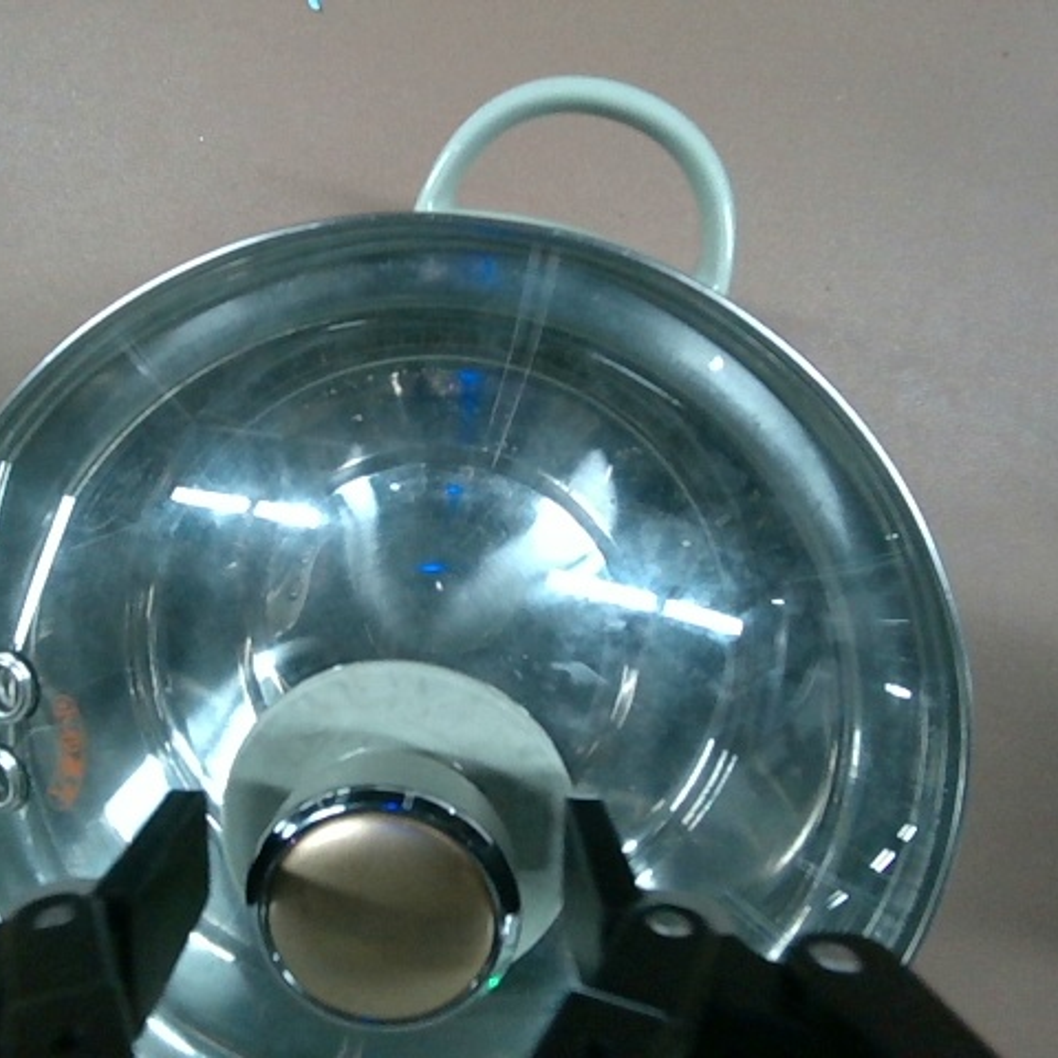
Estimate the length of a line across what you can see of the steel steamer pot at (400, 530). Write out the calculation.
Real size: about 17.0 cm
Opposite edges: (193, 262), (572, 977)
Size in the image = sqrt((572 - 193)^2 + (977 - 262)^2) = 809 px
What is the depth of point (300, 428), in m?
0.201
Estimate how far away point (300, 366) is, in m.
0.193
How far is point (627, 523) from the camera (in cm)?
20.3
